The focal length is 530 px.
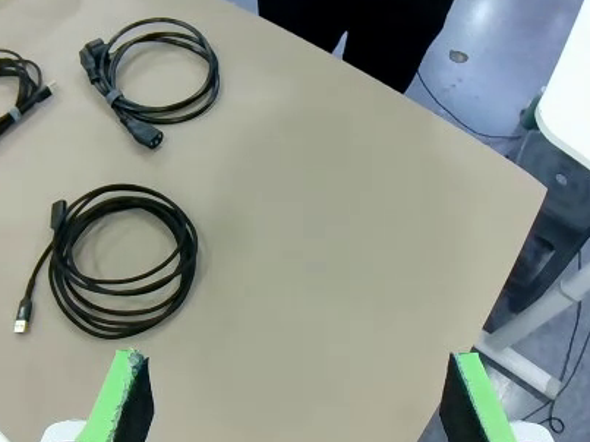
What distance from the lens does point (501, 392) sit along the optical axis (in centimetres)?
136.0

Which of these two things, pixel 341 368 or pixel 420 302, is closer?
pixel 341 368

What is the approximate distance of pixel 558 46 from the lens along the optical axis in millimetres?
2178

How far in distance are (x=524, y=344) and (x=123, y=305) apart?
4.264 ft

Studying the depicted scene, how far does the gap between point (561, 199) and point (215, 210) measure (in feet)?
3.168

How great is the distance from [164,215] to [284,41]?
1.014ft

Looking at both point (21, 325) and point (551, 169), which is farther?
point (551, 169)

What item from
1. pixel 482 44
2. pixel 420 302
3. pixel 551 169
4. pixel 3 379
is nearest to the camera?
pixel 3 379

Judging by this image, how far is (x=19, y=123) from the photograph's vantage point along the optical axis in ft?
1.936

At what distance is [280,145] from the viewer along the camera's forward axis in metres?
0.606

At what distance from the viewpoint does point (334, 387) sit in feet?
1.571

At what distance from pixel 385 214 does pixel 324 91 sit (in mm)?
185

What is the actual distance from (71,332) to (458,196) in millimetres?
446

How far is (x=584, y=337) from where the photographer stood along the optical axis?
1461 millimetres

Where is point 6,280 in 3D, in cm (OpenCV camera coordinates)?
(-29.9, 6.1, 49.2)

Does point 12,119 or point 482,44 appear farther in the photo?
point 482,44

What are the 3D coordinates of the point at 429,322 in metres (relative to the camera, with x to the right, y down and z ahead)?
(0.136, 0.102, 0.519)

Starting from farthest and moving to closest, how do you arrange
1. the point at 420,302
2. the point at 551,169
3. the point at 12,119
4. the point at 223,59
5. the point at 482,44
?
the point at 482,44, the point at 551,169, the point at 223,59, the point at 12,119, the point at 420,302

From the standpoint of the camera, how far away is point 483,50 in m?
2.080

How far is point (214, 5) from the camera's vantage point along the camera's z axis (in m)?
0.720

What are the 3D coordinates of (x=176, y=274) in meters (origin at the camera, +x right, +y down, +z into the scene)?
(-0.113, 0.051, 0.498)

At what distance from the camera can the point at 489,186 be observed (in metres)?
0.609

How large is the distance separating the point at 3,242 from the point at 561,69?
0.823 meters
